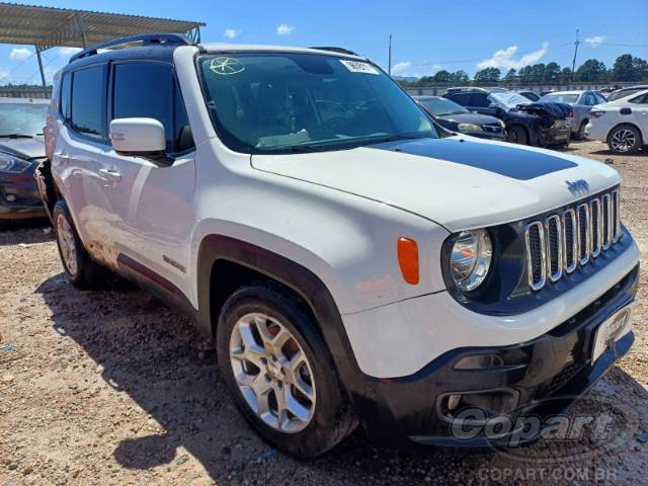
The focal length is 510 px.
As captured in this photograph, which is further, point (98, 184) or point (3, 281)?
point (3, 281)

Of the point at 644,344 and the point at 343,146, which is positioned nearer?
the point at 343,146

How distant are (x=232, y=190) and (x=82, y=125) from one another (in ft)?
7.47

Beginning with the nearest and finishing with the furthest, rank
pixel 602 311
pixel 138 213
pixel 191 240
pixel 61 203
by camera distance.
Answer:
pixel 602 311
pixel 191 240
pixel 138 213
pixel 61 203

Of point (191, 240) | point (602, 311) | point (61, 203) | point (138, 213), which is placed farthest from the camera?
point (61, 203)

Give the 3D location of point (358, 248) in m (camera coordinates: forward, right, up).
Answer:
(1.84, 0.13, -0.02)

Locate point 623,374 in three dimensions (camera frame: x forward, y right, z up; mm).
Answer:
(3014, 1756, -770)

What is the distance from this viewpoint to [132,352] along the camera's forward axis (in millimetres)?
3508

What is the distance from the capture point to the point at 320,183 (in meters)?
2.07

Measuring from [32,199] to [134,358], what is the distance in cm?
428

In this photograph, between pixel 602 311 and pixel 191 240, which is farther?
pixel 191 240

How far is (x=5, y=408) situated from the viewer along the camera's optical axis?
2.91 meters

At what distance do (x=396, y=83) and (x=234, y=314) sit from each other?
2.22 m

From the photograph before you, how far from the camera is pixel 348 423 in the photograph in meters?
2.11

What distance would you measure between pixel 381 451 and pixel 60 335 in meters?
2.65

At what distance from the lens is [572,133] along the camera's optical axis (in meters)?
16.8

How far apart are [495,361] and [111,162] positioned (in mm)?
2666

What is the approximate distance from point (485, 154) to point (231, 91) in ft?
4.45

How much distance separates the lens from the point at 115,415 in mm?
2811

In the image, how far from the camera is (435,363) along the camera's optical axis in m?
1.77

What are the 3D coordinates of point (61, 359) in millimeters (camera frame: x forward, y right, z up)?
(3443, -1762, -784)

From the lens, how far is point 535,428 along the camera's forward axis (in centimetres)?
199

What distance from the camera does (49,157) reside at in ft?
15.3
